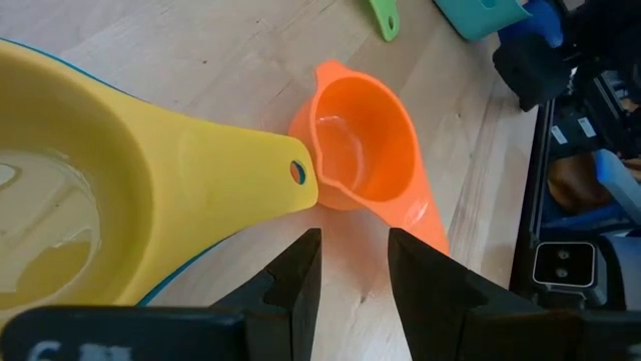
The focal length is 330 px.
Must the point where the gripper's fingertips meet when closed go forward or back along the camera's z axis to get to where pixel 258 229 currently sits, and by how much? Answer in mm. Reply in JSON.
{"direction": "forward", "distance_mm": 52}

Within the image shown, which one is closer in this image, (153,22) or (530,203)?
(153,22)

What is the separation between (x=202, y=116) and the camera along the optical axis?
0.158 m

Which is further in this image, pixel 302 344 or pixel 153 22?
pixel 153 22

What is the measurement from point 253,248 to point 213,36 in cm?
11.3

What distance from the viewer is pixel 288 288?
2.58 inches

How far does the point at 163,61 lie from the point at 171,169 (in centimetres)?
9.0

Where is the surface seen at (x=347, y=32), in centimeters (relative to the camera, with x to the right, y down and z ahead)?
(1.7, -11.0, 23.5)

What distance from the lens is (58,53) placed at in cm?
12.9

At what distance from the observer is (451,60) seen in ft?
1.041

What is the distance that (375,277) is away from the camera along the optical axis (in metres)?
0.198

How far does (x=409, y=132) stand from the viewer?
0.185 meters

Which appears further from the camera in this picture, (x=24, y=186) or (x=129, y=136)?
(x=24, y=186)

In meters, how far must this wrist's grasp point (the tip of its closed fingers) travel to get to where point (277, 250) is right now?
0.067

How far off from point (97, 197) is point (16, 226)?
27 millimetres

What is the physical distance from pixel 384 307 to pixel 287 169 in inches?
4.76

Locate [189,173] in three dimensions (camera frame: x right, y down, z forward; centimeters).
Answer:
(-3.8, -0.3, 9.2)

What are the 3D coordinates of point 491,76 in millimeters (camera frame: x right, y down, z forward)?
(190, -121, 364)

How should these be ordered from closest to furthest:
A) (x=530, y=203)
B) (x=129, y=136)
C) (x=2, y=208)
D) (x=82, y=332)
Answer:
(x=82, y=332), (x=129, y=136), (x=2, y=208), (x=530, y=203)

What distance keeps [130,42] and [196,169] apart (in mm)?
94

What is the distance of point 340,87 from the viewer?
17.1cm

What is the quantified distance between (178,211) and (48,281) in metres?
0.062

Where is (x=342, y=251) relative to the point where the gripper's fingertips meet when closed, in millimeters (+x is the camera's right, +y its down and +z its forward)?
(1, 20, 79)

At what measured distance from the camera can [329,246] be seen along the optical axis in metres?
0.184

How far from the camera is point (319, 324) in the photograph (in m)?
0.170

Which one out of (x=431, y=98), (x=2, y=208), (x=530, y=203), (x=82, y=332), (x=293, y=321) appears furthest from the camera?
(x=530, y=203)

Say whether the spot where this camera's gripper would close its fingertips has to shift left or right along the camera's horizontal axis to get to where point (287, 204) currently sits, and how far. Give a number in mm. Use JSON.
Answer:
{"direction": "left", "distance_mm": 23}
